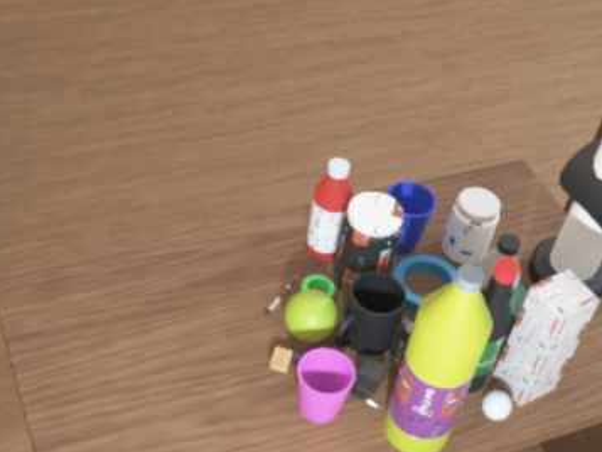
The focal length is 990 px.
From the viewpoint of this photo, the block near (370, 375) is 4.3 feet away.
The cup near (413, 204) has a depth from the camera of 5.0 feet.
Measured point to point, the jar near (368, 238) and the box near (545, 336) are 0.9 feet apart.
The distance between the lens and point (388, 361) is 4.5 feet.
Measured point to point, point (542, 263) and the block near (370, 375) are 1.2 feet apart.
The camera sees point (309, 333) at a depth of 4.4 feet.
